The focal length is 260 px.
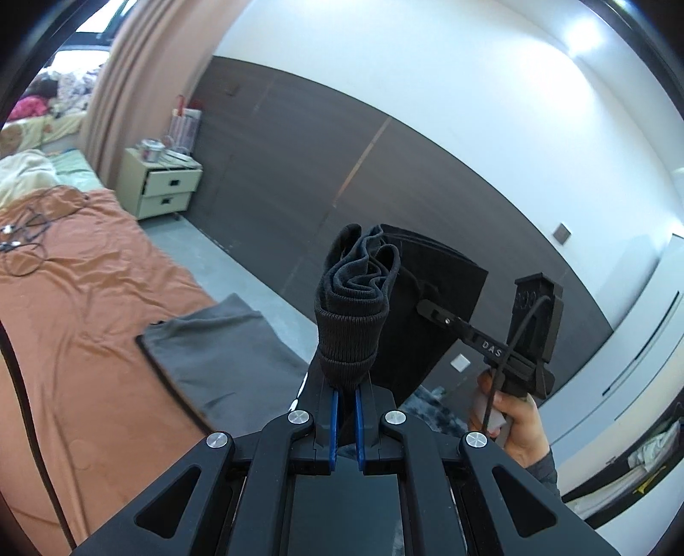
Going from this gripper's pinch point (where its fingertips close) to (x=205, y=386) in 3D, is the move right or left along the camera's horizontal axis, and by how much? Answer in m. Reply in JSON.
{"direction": "left", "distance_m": 0.231}

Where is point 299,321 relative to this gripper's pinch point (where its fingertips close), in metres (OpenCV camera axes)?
(-0.230, 0.097, 1.281)

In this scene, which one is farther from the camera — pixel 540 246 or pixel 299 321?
pixel 299 321

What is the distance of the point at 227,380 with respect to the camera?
1.376 feet

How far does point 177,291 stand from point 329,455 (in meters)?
0.639

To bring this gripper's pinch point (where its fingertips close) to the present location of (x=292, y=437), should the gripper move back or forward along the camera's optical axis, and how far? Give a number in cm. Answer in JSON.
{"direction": "back", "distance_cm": 6.1}

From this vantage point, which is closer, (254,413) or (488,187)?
(254,413)

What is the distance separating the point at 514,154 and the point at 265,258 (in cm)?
136.3

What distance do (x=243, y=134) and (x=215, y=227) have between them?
580mm

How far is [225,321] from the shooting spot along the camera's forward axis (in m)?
0.512

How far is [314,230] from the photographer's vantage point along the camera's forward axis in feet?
4.168

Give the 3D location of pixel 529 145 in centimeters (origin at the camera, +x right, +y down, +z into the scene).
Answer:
(82.6, -67.3, 80.5)

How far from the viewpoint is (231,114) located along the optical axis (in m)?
1.159

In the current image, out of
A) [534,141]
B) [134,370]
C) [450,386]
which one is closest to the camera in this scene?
[134,370]

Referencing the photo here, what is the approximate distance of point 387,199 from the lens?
1117 mm

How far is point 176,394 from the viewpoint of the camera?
37.0cm

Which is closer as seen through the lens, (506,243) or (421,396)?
(506,243)

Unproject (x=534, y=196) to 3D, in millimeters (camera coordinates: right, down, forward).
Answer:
(852, -448, 882)

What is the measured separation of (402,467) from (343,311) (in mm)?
52

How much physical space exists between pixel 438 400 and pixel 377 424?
4.990 feet

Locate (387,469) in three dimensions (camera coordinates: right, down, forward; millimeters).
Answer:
(13, 51, 65)

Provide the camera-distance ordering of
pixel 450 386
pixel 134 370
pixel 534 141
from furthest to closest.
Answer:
pixel 450 386 → pixel 534 141 → pixel 134 370

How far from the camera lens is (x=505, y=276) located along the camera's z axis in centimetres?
105.6

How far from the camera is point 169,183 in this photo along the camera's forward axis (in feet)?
3.735

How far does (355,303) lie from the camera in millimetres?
84

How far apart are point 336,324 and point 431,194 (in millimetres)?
1135

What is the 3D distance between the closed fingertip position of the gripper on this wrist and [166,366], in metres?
0.382
